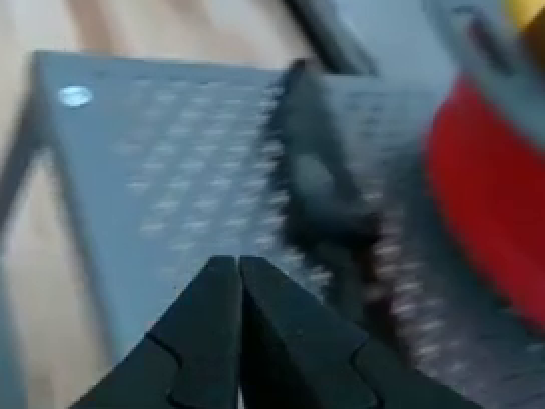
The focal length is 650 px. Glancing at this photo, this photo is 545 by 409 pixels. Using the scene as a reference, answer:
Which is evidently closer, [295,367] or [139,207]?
[295,367]

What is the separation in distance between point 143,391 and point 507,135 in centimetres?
19.6

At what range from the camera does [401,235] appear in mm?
258

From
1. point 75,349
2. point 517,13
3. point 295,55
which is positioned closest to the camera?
point 517,13

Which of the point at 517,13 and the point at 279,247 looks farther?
the point at 517,13

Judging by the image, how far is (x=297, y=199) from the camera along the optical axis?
0.230m

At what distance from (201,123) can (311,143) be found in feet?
0.139

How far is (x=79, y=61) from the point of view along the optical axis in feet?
0.753

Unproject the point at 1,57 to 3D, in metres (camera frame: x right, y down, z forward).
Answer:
(-0.176, -0.095, 0.398)

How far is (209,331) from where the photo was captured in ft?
0.248

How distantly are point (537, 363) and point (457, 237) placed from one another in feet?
0.170

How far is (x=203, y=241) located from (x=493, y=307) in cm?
11.7

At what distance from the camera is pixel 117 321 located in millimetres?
178

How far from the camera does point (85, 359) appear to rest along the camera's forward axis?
1.018 ft

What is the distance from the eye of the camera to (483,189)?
251 millimetres

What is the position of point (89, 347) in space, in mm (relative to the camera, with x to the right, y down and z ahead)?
(-91, 71, 315)

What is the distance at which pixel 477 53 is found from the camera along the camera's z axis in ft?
0.659

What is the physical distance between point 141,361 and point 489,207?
8.06 inches

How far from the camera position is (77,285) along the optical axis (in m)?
0.331

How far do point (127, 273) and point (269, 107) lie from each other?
11.0 centimetres

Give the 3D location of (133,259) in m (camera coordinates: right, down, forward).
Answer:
(-0.042, 0.017, 0.192)

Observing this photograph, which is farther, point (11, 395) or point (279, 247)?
point (11, 395)

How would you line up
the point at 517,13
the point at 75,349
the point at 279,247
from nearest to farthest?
the point at 279,247
the point at 517,13
the point at 75,349
